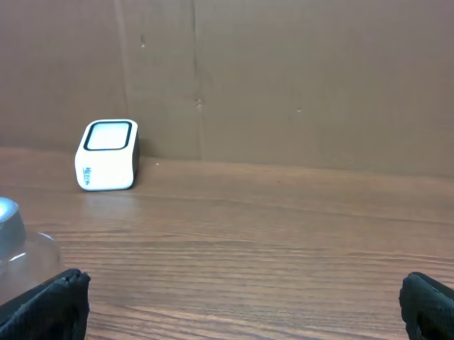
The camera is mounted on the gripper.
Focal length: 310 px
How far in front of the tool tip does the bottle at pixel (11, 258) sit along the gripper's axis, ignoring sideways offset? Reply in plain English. 69 mm forward.
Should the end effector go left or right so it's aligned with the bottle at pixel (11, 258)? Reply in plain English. Left, as far as I can tell.
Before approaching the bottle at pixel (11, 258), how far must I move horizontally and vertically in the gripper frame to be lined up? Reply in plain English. Shift 139 mm left and 48 mm down.
